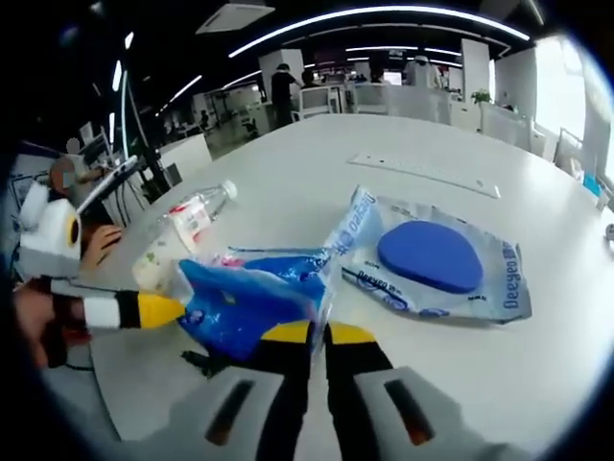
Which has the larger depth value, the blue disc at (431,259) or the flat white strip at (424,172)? the flat white strip
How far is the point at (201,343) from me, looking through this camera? 5.2 inches
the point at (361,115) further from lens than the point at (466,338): yes
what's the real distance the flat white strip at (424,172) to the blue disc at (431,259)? 8.7 inches
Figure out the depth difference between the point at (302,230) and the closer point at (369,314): 3.6 inches
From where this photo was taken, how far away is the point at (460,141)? 17.8 inches
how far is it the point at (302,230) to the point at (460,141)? 22.9 inches
